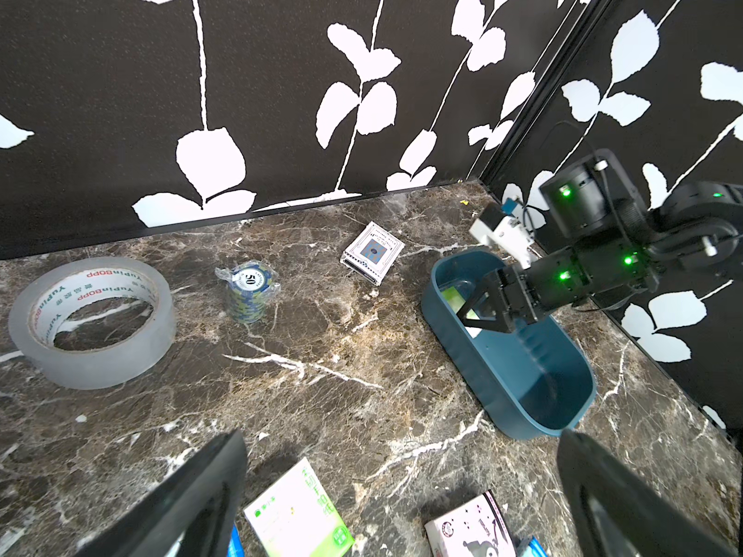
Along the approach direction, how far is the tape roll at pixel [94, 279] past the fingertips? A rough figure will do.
19 centimeters
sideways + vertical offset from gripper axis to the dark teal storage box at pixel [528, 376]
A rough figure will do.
Right 18 centimeters, then down 25 centimeters
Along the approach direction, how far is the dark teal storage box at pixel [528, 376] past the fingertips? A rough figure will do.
28 centimeters
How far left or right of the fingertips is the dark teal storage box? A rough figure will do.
Right 18 centimeters
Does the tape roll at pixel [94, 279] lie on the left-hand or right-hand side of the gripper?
Left
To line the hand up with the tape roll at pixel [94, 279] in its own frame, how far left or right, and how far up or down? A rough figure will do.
Left 28 centimeters, then down 5 centimeters
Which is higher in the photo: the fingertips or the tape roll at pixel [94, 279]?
The tape roll at pixel [94, 279]
